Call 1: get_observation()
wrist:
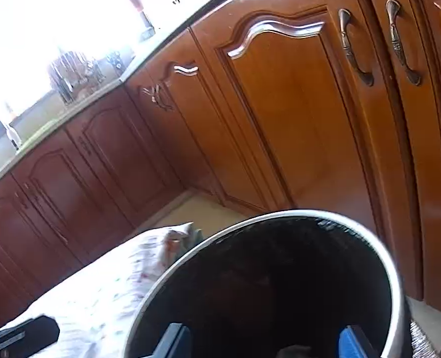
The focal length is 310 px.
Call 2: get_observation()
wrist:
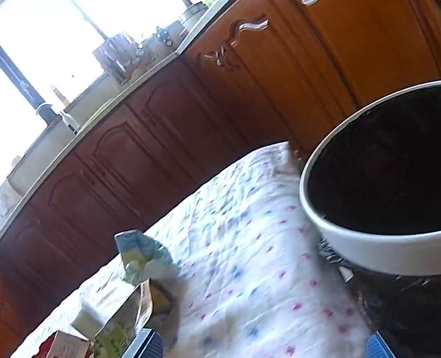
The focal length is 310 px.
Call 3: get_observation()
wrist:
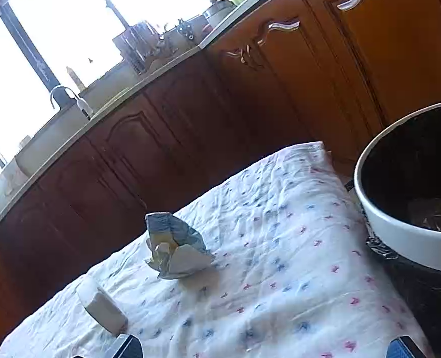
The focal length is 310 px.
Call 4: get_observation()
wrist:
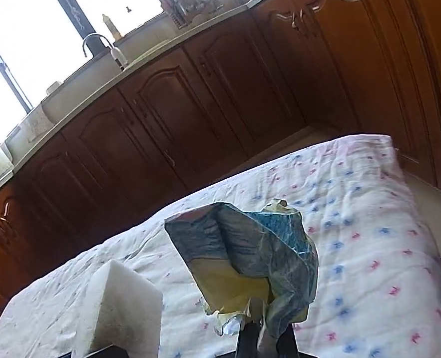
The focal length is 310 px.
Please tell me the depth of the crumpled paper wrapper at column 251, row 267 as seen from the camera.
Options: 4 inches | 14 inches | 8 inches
4 inches
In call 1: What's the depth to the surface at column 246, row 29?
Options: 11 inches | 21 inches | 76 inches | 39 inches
21 inches
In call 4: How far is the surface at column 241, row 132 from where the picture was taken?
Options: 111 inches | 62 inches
62 inches
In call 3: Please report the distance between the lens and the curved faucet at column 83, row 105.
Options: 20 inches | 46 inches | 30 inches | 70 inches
70 inches
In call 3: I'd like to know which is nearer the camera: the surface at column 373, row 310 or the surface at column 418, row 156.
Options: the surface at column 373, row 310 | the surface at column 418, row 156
the surface at column 373, row 310
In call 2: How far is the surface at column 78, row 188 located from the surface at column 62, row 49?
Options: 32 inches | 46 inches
46 inches
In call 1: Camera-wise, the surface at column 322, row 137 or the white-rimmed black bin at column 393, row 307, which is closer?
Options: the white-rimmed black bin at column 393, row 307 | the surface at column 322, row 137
the white-rimmed black bin at column 393, row 307
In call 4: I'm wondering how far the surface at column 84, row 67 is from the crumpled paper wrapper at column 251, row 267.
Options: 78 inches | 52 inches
78 inches
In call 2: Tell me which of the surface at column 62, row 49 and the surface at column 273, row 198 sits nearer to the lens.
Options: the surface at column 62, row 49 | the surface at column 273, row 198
the surface at column 273, row 198
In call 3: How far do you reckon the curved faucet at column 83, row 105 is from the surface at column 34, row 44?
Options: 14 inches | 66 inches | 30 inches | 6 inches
30 inches
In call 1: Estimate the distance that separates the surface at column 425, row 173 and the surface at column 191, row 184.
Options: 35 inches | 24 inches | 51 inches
51 inches
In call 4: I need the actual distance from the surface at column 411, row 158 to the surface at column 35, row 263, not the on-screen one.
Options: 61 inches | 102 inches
61 inches
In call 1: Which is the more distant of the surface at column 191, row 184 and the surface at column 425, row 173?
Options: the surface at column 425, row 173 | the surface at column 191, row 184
the surface at column 191, row 184
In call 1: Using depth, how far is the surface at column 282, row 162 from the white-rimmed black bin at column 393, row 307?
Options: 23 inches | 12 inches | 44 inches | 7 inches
23 inches
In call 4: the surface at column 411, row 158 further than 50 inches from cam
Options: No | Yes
No
